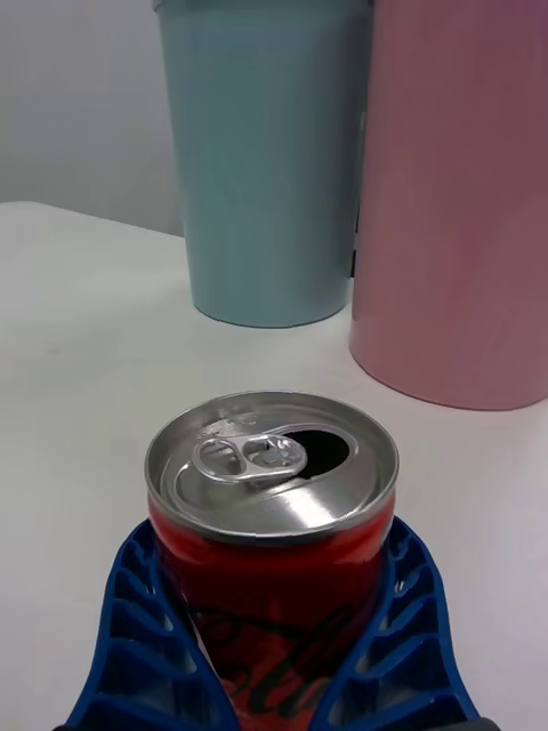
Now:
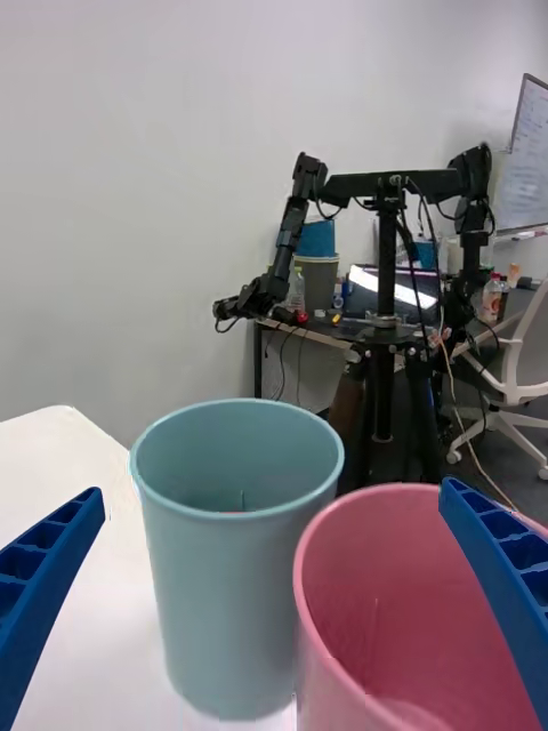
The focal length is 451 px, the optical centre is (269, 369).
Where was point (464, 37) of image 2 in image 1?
out of view
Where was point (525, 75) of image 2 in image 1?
out of view
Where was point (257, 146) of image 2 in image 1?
out of view
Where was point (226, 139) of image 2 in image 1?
out of view
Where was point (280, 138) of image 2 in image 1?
out of view
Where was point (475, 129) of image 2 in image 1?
out of view
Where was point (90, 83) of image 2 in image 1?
out of view
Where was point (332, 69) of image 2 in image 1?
out of view
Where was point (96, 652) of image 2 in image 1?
[121, 310]
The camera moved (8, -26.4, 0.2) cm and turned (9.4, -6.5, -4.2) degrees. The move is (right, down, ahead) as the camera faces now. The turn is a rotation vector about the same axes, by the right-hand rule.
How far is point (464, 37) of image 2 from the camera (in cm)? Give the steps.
Same point in image 1: out of view, so can't triangulate
Depth by eye: about 249.4 cm
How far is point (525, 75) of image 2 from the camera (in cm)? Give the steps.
Same point in image 1: out of view, so can't triangulate
Depth by eye: about 259.2 cm
